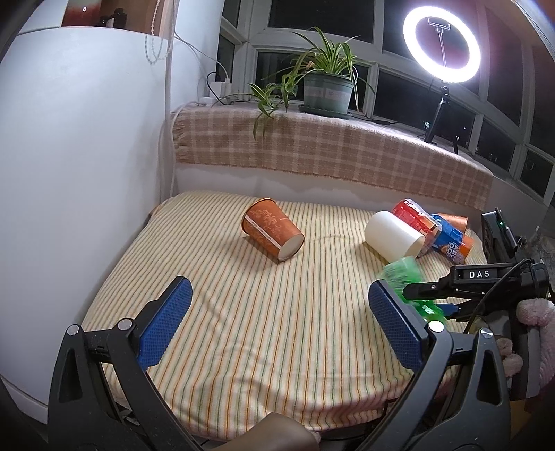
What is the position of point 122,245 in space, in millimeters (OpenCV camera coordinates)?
(-315, 53, 347)

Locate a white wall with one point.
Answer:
(80, 173)

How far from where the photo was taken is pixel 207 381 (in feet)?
0.520

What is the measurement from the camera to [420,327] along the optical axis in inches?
2.43

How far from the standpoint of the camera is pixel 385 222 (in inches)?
12.96

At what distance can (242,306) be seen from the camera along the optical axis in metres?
0.248

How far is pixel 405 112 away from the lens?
100.6 cm

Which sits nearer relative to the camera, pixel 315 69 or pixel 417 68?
pixel 315 69

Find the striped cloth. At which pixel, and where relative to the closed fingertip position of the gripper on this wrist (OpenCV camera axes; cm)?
(263,329), offset (-1.7, 9.2, 9.3)

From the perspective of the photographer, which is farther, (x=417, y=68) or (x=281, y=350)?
(x=417, y=68)

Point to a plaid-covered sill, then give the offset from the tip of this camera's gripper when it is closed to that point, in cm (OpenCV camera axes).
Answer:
(330,152), offset (11.6, -18.3, 31.9)

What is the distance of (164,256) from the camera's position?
0.990ft

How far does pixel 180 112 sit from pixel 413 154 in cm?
56.8

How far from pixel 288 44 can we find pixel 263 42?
0.133m

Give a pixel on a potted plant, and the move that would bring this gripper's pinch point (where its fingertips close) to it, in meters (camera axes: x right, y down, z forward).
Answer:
(326,86), offset (0.121, -0.367, 0.321)

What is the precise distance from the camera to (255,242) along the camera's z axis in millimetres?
361

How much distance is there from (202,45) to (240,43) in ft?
1.817

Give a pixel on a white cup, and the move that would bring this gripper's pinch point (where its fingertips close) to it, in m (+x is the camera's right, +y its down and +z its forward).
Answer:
[393,236], offset (0.186, -0.008, 0.177)

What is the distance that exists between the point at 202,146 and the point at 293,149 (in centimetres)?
21.5

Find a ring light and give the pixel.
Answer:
(442, 45)

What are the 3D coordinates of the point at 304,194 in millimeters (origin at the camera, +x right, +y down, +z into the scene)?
(64, -62, 513)

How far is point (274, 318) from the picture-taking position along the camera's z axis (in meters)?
0.238

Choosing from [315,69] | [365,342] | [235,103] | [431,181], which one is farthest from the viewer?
[235,103]
